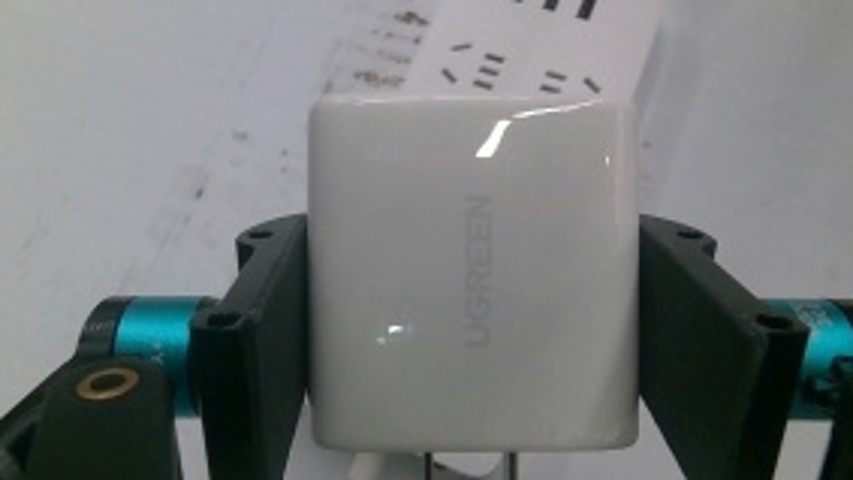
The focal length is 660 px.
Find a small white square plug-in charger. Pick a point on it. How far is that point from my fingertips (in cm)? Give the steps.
Where the fingertips would meet: pixel (466, 303), depth ≈ 11.4 cm
Small white square plug-in charger: pixel (474, 191), depth ≈ 9.2 cm
Ahead = object depth - fingertip depth = 9.2 - 11.4 = -2.2 cm
Right of the fingertips ≈ -0.1 cm
Down from the fingertips ≈ -1.7 cm
Total distance = sqrt(ahead^2 + right^2 + down^2) = sqrt((-2.2)^2 + (-0.1)^2 + (-1.7)^2) = 2.8 cm
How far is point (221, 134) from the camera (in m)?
0.297
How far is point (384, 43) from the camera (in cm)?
30.1
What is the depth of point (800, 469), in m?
0.226
